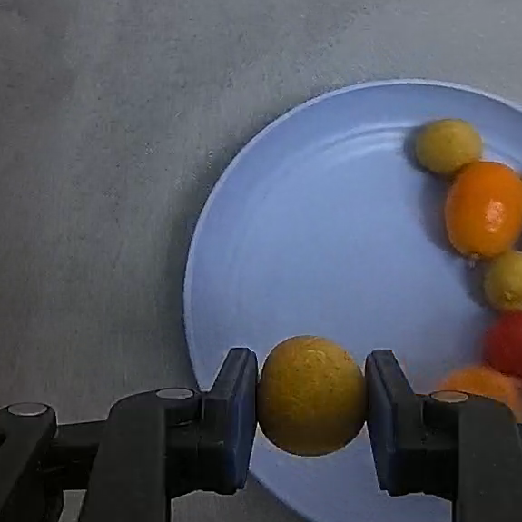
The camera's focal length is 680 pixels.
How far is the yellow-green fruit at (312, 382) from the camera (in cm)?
13.5
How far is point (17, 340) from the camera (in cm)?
24.9
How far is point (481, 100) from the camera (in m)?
0.294
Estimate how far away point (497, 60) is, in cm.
33.5
